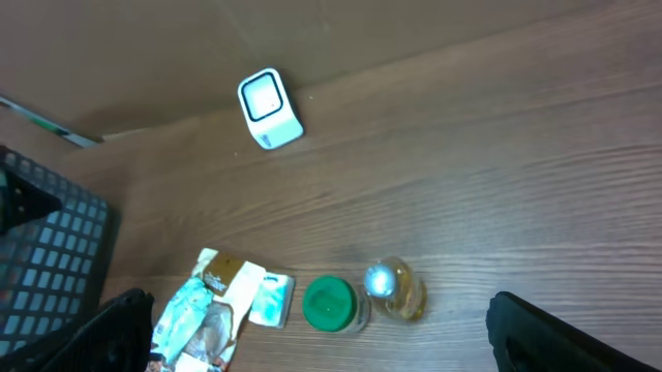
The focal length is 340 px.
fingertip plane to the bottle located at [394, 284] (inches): 7.0
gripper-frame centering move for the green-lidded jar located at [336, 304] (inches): right by 0.3 / down by 9.0
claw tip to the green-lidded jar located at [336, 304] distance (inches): 13.0
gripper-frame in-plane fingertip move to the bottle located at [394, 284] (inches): right by 2.4 / down by 5.8
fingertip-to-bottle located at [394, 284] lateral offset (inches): right by 2.4
